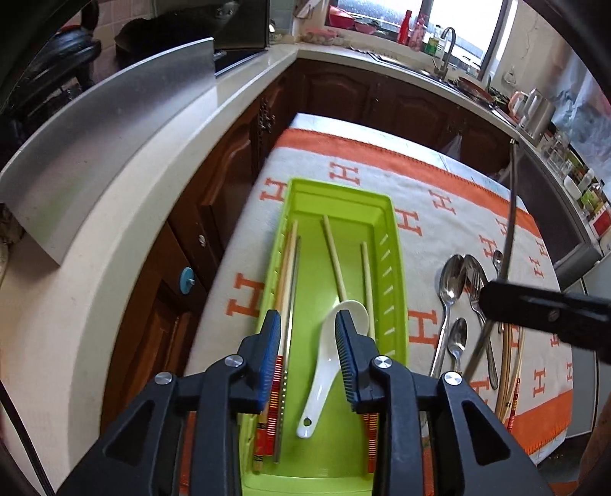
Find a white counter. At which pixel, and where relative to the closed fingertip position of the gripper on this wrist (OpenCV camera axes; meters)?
(114, 237), offset (-0.132, -0.050, -0.008)

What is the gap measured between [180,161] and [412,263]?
0.901 feet

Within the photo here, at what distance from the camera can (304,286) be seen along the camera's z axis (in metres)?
0.23

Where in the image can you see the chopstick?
(510,228)

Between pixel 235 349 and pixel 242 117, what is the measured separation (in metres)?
0.38

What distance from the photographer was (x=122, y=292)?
0.427 feet

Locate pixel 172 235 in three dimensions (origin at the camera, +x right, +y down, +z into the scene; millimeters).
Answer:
(-148, -27, 233)

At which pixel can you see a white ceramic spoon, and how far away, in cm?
(325, 377), 17.9 cm

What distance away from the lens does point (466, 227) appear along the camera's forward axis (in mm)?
317

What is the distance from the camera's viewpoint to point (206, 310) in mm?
206

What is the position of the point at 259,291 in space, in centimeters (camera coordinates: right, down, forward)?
(-4.4, 3.1, 22.1)

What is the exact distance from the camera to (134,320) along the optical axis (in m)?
0.17

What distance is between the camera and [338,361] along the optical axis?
0.612 feet

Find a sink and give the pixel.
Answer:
[406, 67]

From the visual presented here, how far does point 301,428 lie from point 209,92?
1.389 feet

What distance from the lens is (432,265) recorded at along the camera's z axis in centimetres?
26.5

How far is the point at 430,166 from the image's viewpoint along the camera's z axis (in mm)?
395

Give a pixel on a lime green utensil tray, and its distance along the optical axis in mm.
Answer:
[397,244], 215 mm

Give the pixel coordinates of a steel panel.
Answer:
(95,126)

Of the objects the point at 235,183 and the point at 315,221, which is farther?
the point at 235,183

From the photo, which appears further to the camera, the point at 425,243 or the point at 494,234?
the point at 494,234

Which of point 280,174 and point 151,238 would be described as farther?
point 280,174

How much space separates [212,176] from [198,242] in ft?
0.33
